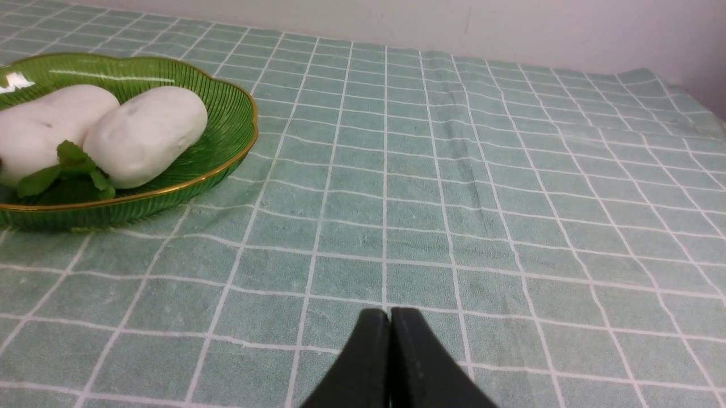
### Please tell me the depth of the spot at pixel (69, 175) as seen from the camera. (in cm)
34.6

### Distance of the spot at pixel (583, 114) from the lens? (in cm)
61.7

### Compare the spot at pixel (136, 249) with the spot at pixel (154, 34): which one is closer to the camera?
spot at pixel (136, 249)

### Let me know the depth of the spot at pixel (502, 331). (in cm)
31.5

### Distance to the spot at pixel (45, 20) exceeds distance to the spot at pixel (125, 323) by how much? (in cm)
36.1

### What's the as-the-crow-flies distance from the spot at pixel (125, 323) to the spot at pixel (583, 114)? (in cm)
54.1

